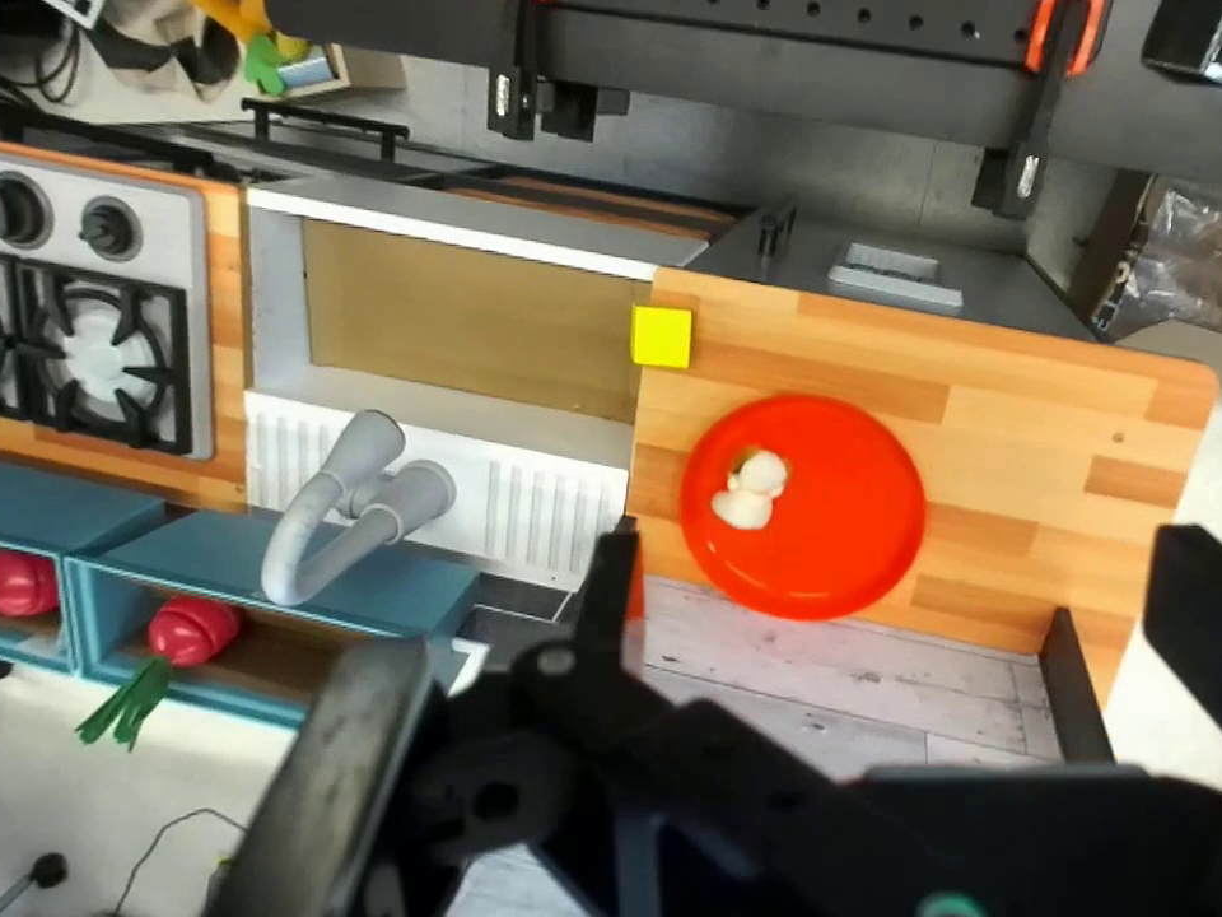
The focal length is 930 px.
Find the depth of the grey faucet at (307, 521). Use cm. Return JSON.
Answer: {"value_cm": 59.6}
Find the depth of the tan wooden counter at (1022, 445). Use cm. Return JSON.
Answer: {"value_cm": 66.7}
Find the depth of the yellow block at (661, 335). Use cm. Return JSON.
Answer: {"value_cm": 66.4}
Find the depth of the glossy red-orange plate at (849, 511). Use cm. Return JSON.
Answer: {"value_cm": 70.4}
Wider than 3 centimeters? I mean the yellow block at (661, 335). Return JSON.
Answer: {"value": true}
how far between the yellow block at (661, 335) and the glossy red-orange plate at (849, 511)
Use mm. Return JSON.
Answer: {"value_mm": 192}
